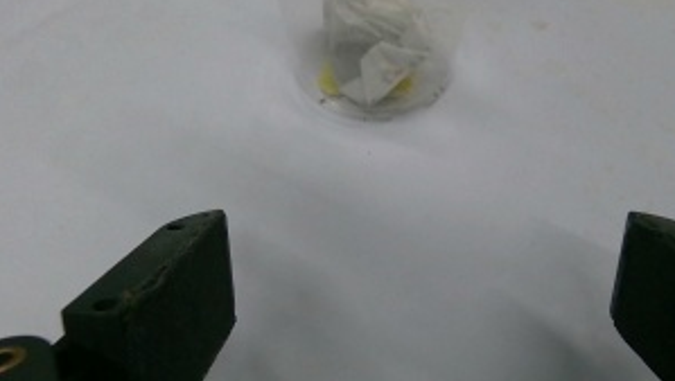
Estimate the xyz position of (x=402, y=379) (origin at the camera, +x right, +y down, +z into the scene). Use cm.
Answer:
(1.4, 4.0, 10.1)

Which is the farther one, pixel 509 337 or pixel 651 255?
pixel 509 337

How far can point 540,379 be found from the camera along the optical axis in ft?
0.326

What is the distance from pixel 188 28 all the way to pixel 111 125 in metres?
0.044

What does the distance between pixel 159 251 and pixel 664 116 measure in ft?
0.466

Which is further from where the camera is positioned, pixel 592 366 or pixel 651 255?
pixel 592 366

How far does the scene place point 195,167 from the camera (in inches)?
5.39

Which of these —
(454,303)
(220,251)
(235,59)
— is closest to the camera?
(220,251)

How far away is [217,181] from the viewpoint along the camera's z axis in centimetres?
13.4

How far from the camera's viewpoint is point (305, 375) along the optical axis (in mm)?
104

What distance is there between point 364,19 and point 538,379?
3.78 inches

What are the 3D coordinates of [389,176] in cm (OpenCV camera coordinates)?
(1.4, -0.3, 13.2)

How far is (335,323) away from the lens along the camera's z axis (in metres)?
0.110

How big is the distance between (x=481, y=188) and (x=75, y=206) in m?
0.105

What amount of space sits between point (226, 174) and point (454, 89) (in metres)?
0.071

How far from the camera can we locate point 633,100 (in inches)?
5.60

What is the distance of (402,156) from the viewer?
135mm

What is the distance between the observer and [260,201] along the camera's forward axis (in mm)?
129

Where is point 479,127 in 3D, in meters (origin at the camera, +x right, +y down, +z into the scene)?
(0.041, -0.018, 0.139)

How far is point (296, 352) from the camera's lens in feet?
0.349

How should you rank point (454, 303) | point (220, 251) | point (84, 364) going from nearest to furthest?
1. point (84, 364)
2. point (220, 251)
3. point (454, 303)

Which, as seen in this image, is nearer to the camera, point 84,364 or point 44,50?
point 84,364

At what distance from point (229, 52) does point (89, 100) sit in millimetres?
43
